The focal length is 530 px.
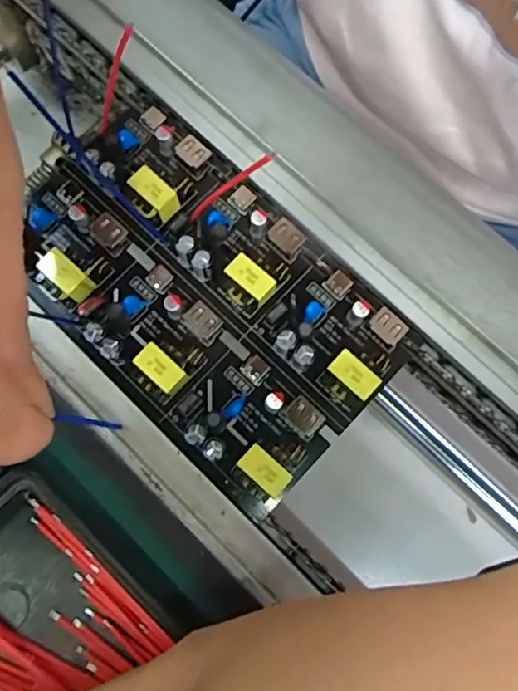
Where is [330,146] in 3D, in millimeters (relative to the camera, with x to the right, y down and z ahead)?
(28, -78, 208)

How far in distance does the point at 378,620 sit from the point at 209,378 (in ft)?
0.367

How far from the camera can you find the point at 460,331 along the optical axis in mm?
199

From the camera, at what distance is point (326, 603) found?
4.59 inches

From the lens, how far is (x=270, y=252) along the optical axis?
212mm

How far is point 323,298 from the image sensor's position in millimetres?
208

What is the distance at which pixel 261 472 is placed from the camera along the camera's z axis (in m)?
0.182

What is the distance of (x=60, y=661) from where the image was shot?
0.161m

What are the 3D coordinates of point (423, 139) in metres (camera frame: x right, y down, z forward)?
(0.093, -0.117, 0.301)

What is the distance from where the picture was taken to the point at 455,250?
198mm

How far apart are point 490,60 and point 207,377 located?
17.9 centimetres

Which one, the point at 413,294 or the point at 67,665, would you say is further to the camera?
the point at 413,294

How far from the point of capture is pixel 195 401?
0.657 feet

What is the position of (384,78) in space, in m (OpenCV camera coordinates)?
(0.067, -0.141, 0.281)

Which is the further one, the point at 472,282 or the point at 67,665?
the point at 472,282

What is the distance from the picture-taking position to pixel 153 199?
20.2 centimetres

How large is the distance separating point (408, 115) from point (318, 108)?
0.105 metres

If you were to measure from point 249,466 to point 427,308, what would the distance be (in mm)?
89

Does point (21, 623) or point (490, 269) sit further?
point (490, 269)

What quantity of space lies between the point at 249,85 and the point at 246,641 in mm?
193

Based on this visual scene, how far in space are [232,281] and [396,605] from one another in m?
0.121
